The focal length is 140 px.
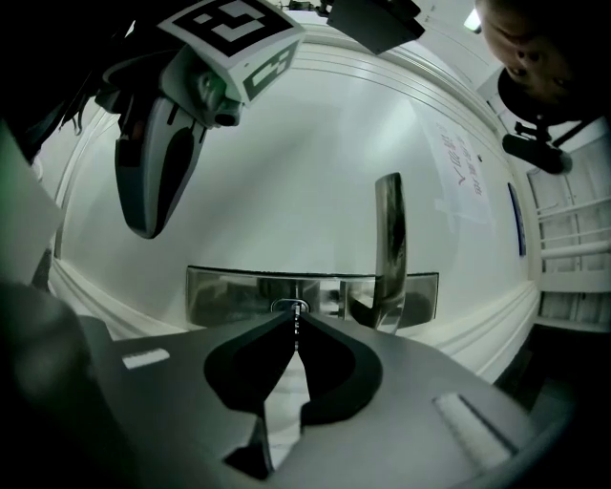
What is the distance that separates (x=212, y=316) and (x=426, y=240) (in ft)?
0.951

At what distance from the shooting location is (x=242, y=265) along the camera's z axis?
0.149 meters

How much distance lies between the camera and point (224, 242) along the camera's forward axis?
0.152 metres

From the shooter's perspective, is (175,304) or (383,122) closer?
(175,304)

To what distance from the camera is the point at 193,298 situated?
13.6 cm

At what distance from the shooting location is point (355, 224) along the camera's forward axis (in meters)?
0.162

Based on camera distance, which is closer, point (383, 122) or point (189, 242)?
point (189, 242)

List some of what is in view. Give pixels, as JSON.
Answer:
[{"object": "handle", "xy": [389, 247]}, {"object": "lock", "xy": [289, 306]}, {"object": "key", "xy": [295, 332]}]

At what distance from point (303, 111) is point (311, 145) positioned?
0.074m

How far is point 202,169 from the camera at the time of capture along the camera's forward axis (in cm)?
15.7

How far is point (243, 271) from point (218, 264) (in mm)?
33

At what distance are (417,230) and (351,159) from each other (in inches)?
5.13

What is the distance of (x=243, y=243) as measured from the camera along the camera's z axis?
0.153 m

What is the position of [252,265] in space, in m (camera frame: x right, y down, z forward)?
(-0.056, 0.026, 0.149)

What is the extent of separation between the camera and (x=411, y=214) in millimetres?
168

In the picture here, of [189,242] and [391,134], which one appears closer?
[189,242]

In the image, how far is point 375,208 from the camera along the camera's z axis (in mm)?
165

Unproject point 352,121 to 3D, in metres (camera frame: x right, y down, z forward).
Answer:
(0.075, -0.186, 0.179)
